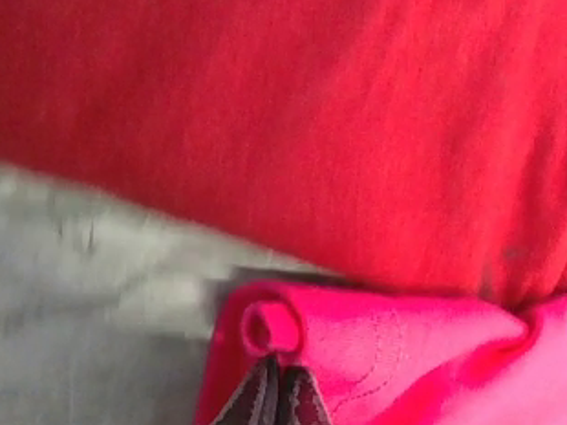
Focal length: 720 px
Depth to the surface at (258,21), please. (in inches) 4.5 in.
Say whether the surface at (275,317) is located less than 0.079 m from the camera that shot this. No.
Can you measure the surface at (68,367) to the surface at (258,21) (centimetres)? 7.2 cm.
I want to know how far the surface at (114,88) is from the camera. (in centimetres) 10.3 cm.
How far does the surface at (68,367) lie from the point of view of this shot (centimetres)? 13.5 cm.
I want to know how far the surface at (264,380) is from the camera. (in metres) 0.129 m.
